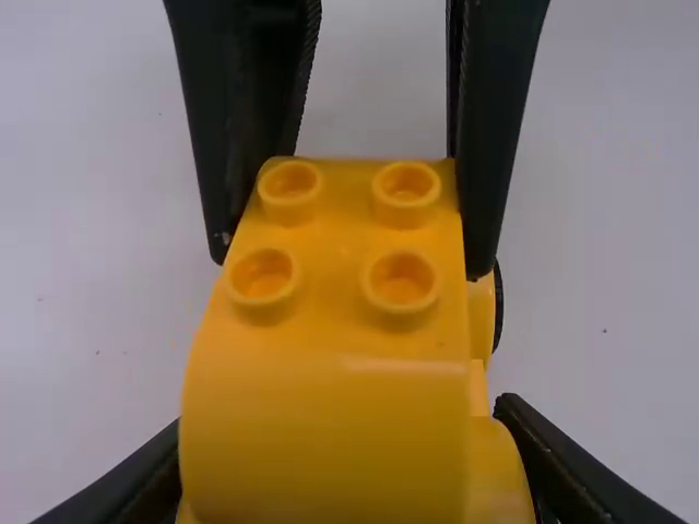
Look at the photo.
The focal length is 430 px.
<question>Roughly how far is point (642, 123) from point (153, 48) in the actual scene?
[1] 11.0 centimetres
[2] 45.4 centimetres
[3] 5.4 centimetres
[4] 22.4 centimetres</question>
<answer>4</answer>
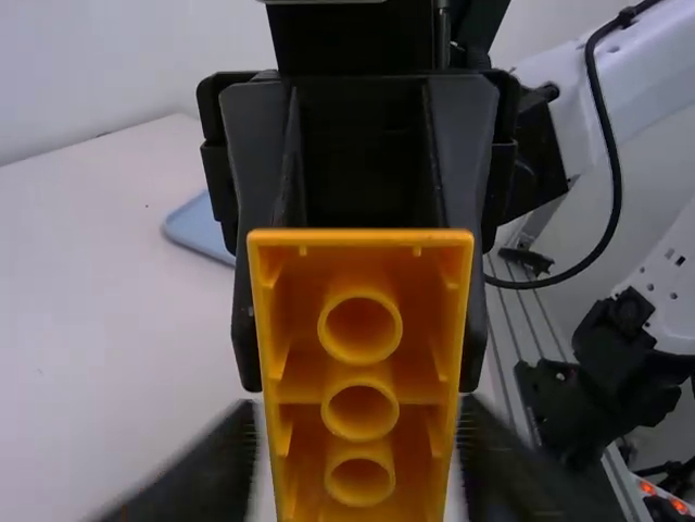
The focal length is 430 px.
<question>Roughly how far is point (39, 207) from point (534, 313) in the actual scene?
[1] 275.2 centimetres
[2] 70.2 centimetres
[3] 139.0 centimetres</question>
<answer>2</answer>
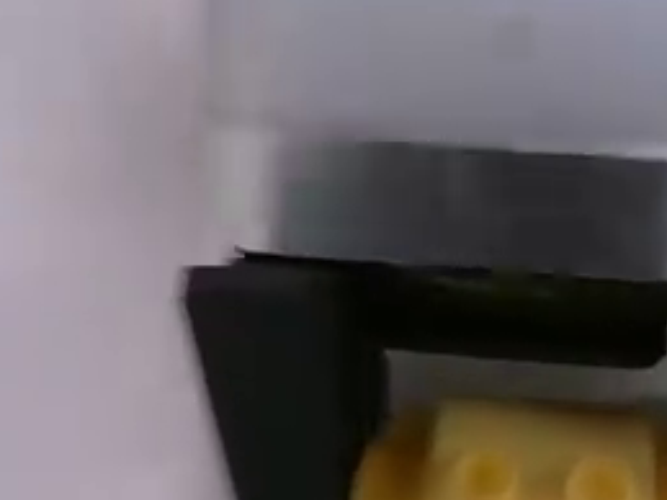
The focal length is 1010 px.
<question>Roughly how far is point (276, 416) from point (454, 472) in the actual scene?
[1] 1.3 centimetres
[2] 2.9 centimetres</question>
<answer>2</answer>
